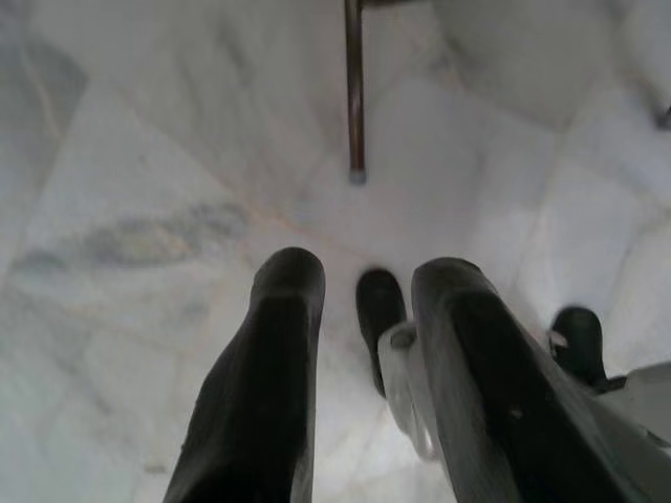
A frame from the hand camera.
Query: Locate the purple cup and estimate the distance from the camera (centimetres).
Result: This photo doesn't show any purple cup.
